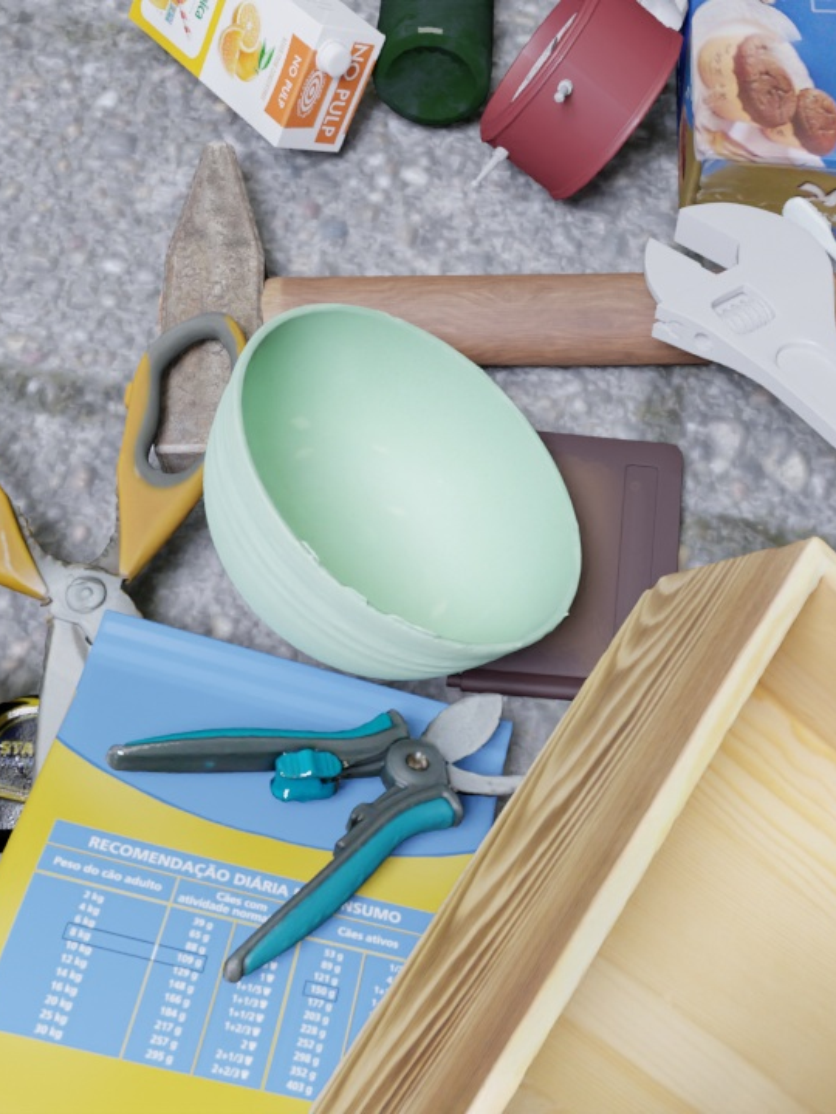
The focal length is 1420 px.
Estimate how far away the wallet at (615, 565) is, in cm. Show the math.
Edge pixels: (632, 440), (535, 697)
Physical size across the view ~ 11.5 cm
Size in the image = sqrt((632 - 535)**2 + (697 - 440)**2) = 275 px
Depth = focal length * physical size / size in the image = 1420 * 11.5 / 275 = 59.4 cm
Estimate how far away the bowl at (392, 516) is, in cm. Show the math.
Edge pixels: (202, 497), (570, 497)
Physical size across the view ~ 13.8 cm
Size in the image = 570 - 202 = 368 px
Depth = focal length * physical size / size in the image = 1420 * 13.8 / 368 = 53.2 cm
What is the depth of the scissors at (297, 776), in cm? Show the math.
Edge pixels: (107, 755), (519, 784)
Physical size across the view ~ 13.3 cm
Size in the image = sqrt((519 - 107)**2 + (784 - 755)**2) = 413 px
Depth = focal length * physical size / size in the image = 1420 * 13.3 / 413 = 45.7 cm
